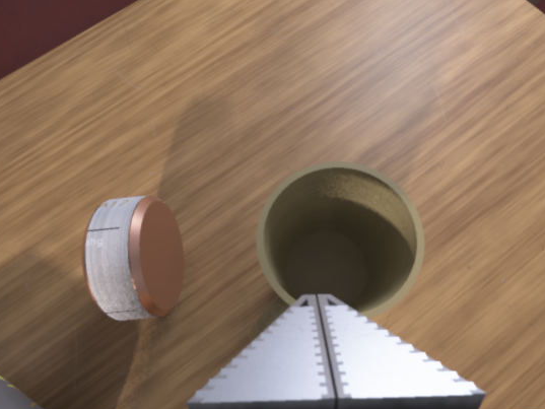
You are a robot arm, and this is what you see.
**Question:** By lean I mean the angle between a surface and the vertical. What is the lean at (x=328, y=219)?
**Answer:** roughly 6°

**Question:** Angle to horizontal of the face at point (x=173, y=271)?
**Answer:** roughly 90°

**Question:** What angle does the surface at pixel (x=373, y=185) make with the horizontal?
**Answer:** roughly 89°

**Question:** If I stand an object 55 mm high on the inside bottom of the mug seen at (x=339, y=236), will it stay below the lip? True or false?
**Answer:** true

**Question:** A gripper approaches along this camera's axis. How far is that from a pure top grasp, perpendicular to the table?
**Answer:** roughly 22°

